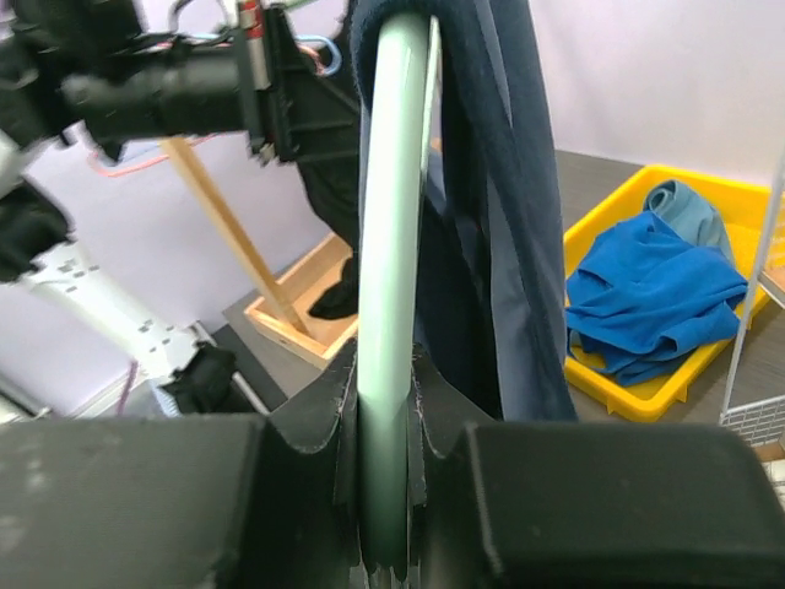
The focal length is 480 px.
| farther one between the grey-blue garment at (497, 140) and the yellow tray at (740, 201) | the yellow tray |
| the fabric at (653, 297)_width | 7 in |
